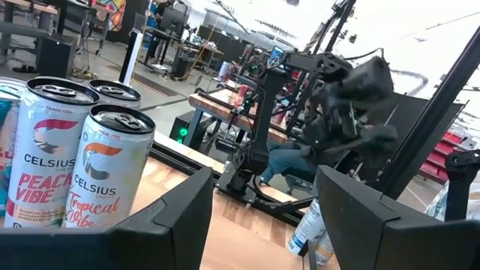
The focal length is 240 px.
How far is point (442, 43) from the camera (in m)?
3.560
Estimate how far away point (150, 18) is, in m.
5.235
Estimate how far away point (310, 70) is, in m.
0.568
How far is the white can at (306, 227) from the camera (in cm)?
56.0
